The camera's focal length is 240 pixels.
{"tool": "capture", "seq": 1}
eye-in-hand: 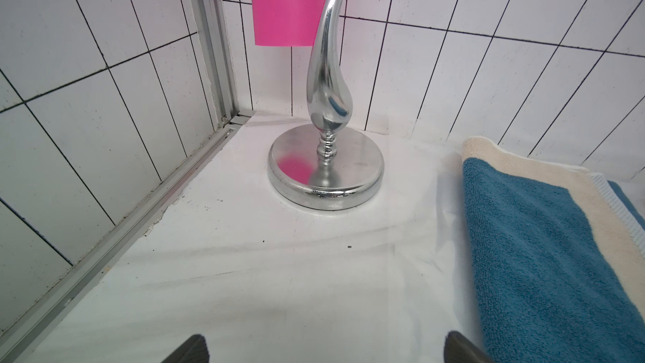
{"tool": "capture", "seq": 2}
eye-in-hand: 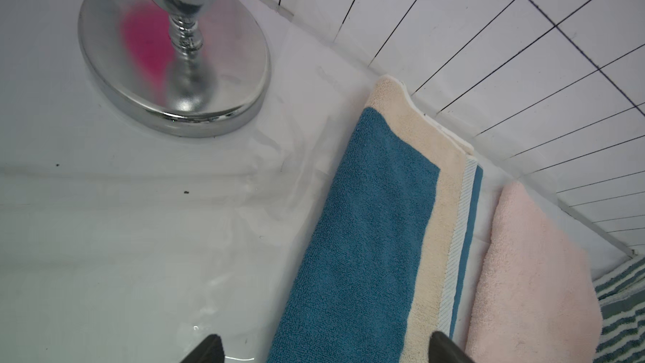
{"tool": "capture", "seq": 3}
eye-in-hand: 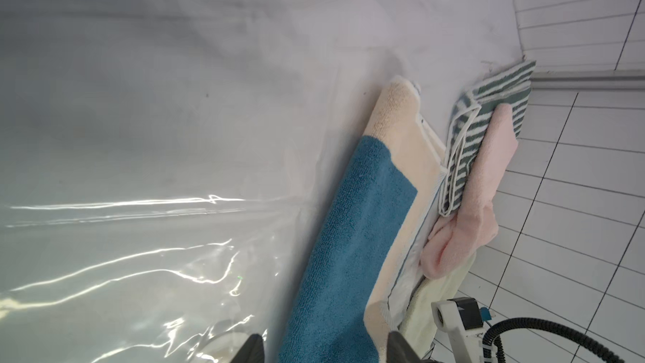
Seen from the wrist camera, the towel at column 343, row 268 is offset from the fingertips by 2.9 centimetres to the right.
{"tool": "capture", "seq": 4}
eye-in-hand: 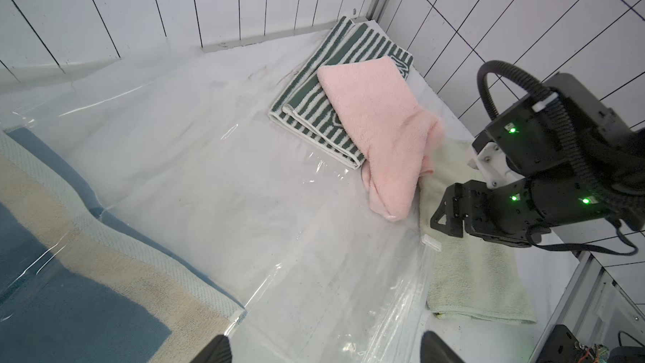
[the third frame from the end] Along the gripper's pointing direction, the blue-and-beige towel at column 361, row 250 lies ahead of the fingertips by 13.2 centimetres.
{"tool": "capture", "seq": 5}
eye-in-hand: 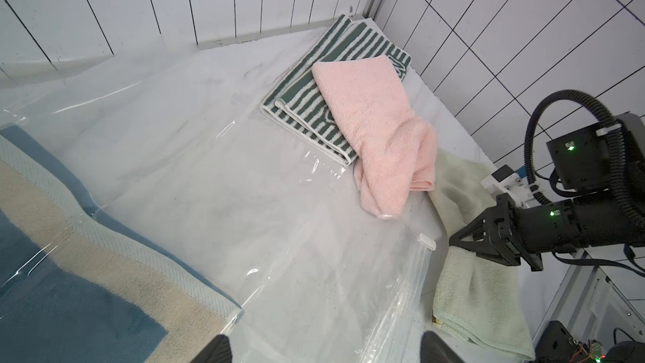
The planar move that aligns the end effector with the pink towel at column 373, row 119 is 11.1 centimetres to the right and 1.9 centimetres up.
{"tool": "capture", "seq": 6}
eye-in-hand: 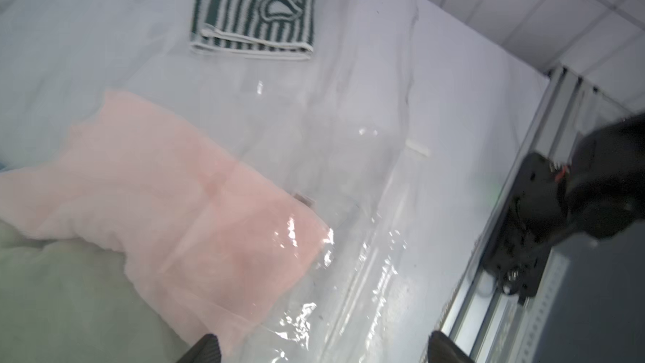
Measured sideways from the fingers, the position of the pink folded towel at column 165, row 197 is 15.9 centimetres to the left.
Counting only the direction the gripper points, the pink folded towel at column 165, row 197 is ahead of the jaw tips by 17.6 centimetres.
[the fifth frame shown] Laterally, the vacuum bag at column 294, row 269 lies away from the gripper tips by 2.3 centimetres to the left.
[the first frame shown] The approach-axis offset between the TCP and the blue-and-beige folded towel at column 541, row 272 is 9.8 centimetres.
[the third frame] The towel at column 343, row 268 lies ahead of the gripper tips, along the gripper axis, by 10.9 centimetres.
